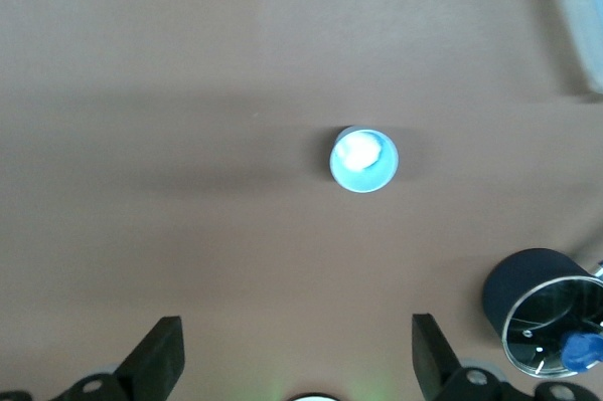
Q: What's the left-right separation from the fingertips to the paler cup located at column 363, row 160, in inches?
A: Probably 3 inches right.
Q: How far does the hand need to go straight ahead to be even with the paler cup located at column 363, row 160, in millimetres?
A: 365 millimetres along the approach axis.
